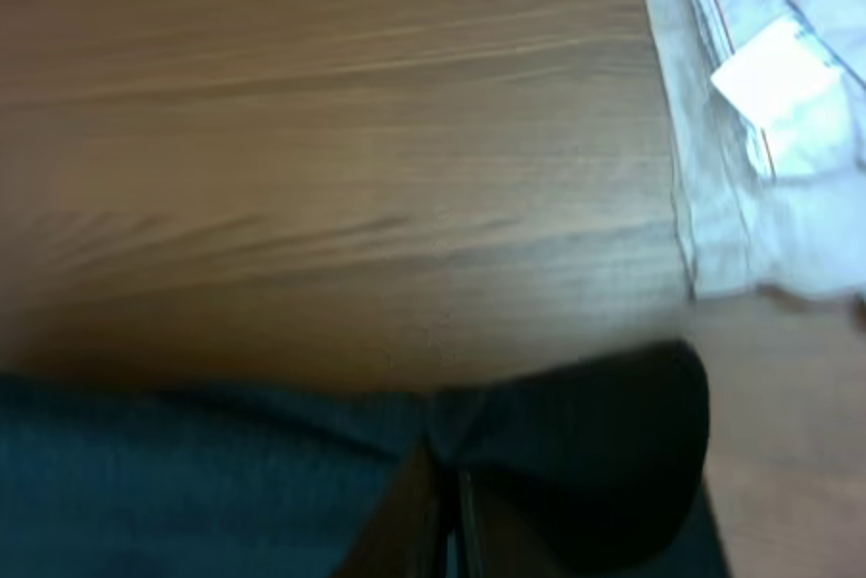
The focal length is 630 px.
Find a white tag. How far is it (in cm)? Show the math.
Position in the image: (782, 75)
Edges: (757, 36), (825, 169)
Apparent span = sqrt((825 - 757)^2 + (169 - 36)^2) = 149 px
Actual span: about 6.3 cm
Distance = focal length * actual span / apparent span = 630 * 6.3 / 149 = 26.6 cm
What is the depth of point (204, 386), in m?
0.41
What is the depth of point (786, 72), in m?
0.25
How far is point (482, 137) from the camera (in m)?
0.37
